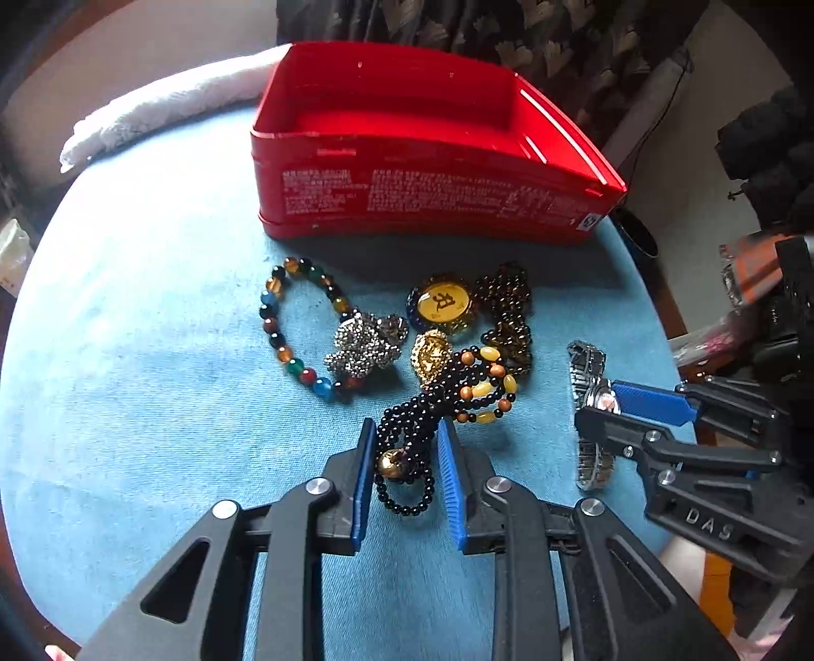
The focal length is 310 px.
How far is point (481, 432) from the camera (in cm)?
14.5
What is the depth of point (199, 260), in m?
0.15
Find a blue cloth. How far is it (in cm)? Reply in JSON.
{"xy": [148, 402], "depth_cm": 11.3}
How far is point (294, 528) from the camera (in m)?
0.06
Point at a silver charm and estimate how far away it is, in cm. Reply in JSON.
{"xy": [369, 342], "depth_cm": 13.5}
